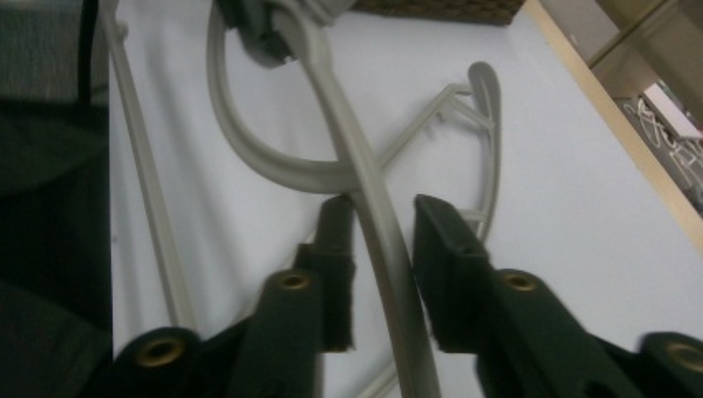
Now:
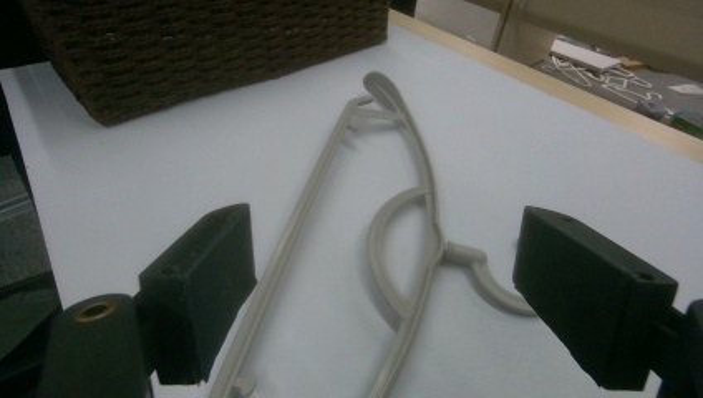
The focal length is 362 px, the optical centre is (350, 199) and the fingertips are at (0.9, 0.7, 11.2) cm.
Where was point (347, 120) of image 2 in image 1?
[440, 106]
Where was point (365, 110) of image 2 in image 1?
[459, 102]
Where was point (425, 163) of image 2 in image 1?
[492, 188]
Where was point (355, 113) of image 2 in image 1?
[449, 101]
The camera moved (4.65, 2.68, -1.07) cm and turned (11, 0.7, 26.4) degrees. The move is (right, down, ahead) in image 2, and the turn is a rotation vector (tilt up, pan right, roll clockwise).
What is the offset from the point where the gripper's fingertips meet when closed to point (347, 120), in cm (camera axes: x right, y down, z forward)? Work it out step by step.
Same point in image 1: (440, 106)
Lens distortion: small
Corrected for the turn = (440, 106) rotated by (-11, -0.7, -26.4) degrees = (399, 147)
Shift in x = 399 − 347 = 52 px
Pixels from centre = 399 − 350 = 49 px
Depth = (focal length × move right − pixels from centre × move ahead) / shift = (362 × 4.65 − 49 × (-1.07)) / 52 = (1683.3 − (-52.43)) / 52 = 1735.73 / 52 = 33.4 cm
Right of the camera = (x − centre x) × depth / focal length = (347 − 350) × 33.4 / 362 = -0.3 cm
Down from the camera = (y − centre y) × depth / focal length = (120 − 199) × 33.4 / 362 = -7.3 cm
Offset = (right, down, depth) − fingertips = (-0.3, -7.3, 33.4) − (0.9, 0.7, 11.2) = (-1.2, -8.0, 22.2) cm
Is that point where the fingertips would close? no
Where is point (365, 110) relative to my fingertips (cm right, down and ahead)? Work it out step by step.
Same point in image 1: (459, 102)
Lens distortion: small
Corrected for the turn = (459, 102) rotated by (-11, -0.7, -26.4) degrees = (413, 136)
Shift in x = 413 − 365 = 48 px
Pixels from centre = 413 − 350 = 63 px
Depth = (focal length × move right − pixels from centre × move ahead) / shift = (362 × 4.65 − 63 × (-1.07)) / 48 = (1683.3 − (-67.41)) / 48 = 1750.71 / 48 = 36.5 cm
Right of the camera = (x − centre x) × depth / focal length = (365 − 350) × 36.5 / 362 = 1.5 cm
Down from the camera = (y − centre y) × depth / focal length = (110 − 199) × 36.5 / 362 = -9.0 cm
Offset = (right, down, depth) − fingertips = (1.5, -9.0, 36.5) − (0.9, 0.7, 11.2) = (0.6, -9.7, 25.3) cm
Is that point where the fingertips would close? no
